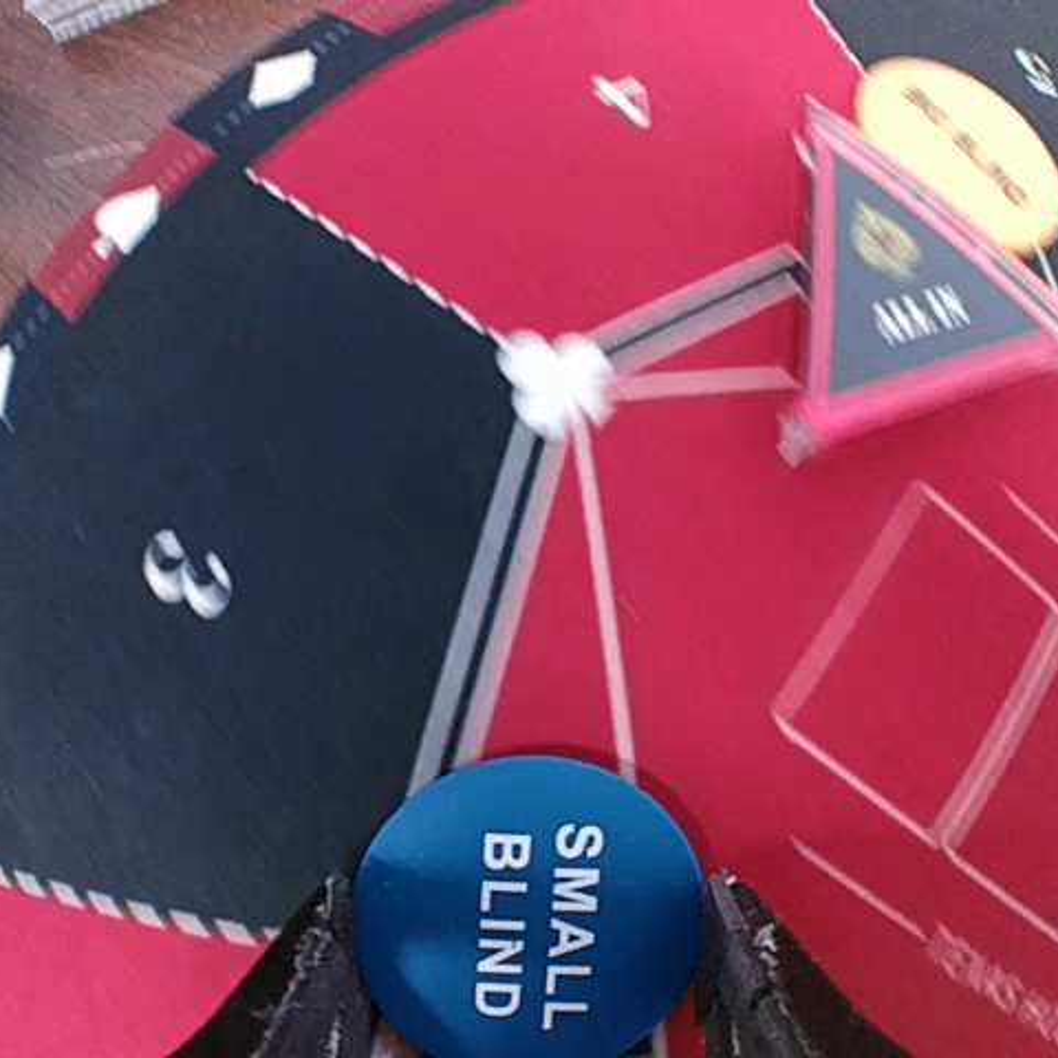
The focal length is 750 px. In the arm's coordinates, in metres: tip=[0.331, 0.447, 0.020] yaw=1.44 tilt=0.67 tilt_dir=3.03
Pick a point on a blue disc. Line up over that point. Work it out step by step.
Blue disc: at (527, 898)
Spot straight below the gripper: (533, 924)
Offset right in the picture ≈ -0.001 m
Offset up in the picture ≈ 0.004 m
Picture right, in the arm's axes = (cos(yaw), sin(yaw)) = (cos(1.44), sin(1.44)) = (0.130, 0.991)
Picture up, in the arm's axes = (-sin(yaw), cos(yaw)) = (-0.991, 0.130)
Move = offset right × picture right + offset up × picture up = -0.001 × (0.130, 0.991) + 0.004 × (-0.991, 0.130) = (-0.004, 0.000) m
Goal = tip + move = (0.331, 0.447) + (-0.004, 0.000) = (0.327, 0.447) m
Distance to move = √((-0.004)² + 0.000²) = 0.004 m
Lined up before moving (within 0.02 m)? 0.004 < 0.02, so yes
